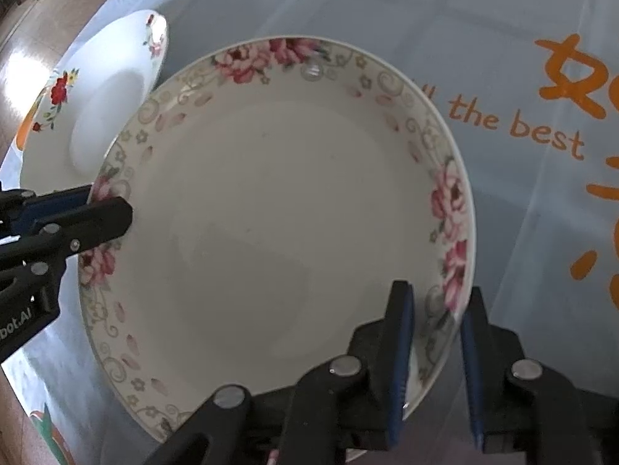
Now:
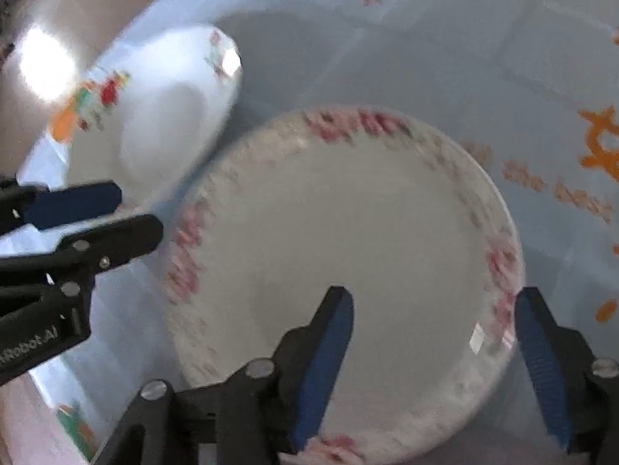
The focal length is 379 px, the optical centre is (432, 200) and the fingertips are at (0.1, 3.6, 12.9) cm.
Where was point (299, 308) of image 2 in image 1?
[224, 281]
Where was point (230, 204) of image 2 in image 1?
[143, 170]
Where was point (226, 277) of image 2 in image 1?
[141, 253]
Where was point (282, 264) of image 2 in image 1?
[201, 232]
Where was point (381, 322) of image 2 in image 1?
[316, 288]
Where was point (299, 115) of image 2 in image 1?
[208, 60]
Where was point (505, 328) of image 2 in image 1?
[454, 292]
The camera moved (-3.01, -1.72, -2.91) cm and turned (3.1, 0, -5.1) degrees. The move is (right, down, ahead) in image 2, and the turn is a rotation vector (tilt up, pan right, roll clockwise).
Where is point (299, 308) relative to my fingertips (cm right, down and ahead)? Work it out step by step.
In image 1: (224, 281)
Lens distortion: too large to triangulate
Depth by eye ≈ 17.9 cm
Right of the camera ≈ -6.8 cm
Down from the camera ≈ 5.5 cm
Offset = (right, down, depth) - fingertips = (-6.8, 5.5, 17.9) - (0.1, 3.6, 12.9) = (-6.9, 1.9, 5.0) cm
Between the fingers? no
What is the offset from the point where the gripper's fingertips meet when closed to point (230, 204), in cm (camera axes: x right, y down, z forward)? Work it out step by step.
In image 1: (143, 170)
Lens distortion: too large to triangulate
Depth by eye ≈ 18.1 cm
Right of the camera ≈ -10.7 cm
Down from the camera ≈ 0.2 cm
Offset = (right, down, depth) - fingertips = (-10.7, 0.2, 18.1) - (0.1, 3.6, 12.9) = (-10.8, -3.4, 5.2) cm
Between the fingers? no
